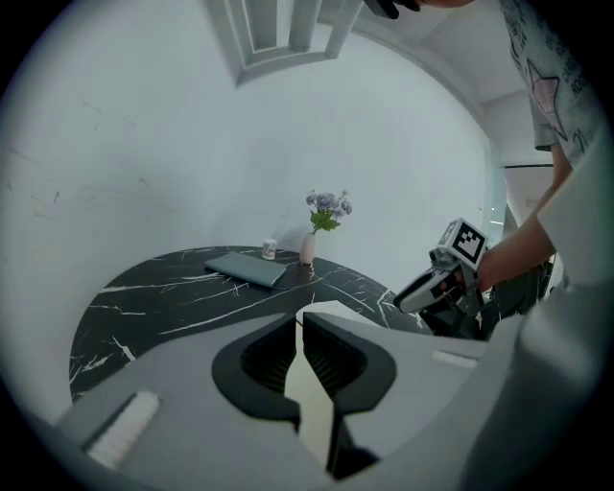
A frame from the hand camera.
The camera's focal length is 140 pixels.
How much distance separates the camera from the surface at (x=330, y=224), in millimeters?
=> From the viewpoint of this photo, the surface at (x=330, y=224) is 540 mm away.
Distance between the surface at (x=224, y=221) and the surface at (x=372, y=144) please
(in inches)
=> The surface at (x=224, y=221) and the surface at (x=372, y=144) are 35.2 in apart.
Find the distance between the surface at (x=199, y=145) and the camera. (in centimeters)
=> The distance between the lens and the surface at (x=199, y=145) is 45.2 cm.
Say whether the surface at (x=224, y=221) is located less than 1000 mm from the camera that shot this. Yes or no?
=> Yes.
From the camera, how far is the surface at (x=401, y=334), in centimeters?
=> From the lens, the surface at (x=401, y=334) is about 6.0 cm away.
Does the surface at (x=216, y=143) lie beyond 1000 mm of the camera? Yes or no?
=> No.
